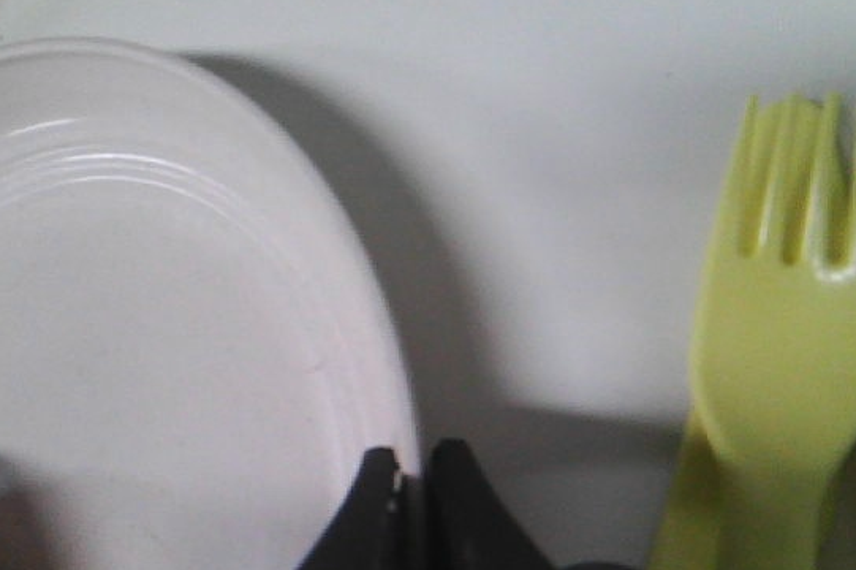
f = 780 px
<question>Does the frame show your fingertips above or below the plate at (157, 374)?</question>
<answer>below</answer>
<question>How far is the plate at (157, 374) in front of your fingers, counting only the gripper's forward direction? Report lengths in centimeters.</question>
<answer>4.4 cm</answer>
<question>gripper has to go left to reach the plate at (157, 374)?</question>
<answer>yep</answer>
